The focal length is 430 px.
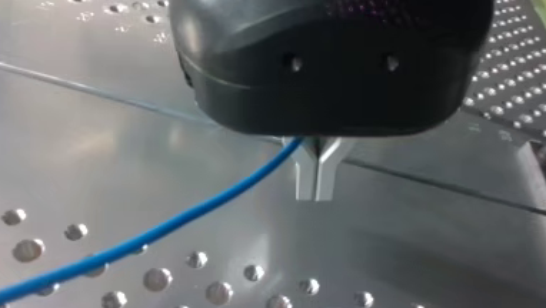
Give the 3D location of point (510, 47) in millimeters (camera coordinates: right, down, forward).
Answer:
(186, -83, 338)

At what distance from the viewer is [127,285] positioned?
0.443 feet

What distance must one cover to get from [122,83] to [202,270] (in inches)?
4.00

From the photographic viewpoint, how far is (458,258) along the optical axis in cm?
17.4

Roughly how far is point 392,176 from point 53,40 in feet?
0.565

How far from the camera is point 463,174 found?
0.703ft

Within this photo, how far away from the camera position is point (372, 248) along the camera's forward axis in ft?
0.550

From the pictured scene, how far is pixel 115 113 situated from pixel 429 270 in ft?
0.471

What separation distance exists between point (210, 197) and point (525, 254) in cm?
13.7

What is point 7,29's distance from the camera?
209 millimetres

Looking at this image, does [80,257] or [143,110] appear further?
[143,110]

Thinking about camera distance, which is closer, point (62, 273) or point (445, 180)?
point (62, 273)

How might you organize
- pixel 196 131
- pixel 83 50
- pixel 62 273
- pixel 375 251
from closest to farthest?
pixel 62 273 → pixel 375 251 → pixel 196 131 → pixel 83 50

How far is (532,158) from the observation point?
23.2cm

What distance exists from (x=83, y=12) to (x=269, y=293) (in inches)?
7.08

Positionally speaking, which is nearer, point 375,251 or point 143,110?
point 375,251

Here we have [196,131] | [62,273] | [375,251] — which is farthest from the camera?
[196,131]

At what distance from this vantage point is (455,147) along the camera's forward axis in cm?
22.9

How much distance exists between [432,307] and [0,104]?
183 mm

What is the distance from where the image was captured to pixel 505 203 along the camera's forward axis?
0.681 ft

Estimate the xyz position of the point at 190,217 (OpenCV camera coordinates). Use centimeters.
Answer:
(-2.9, 2.3, 15.4)

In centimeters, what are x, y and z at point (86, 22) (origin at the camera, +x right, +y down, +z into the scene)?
(-9.5, -6.8, 22.8)

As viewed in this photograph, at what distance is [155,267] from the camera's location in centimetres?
14.1
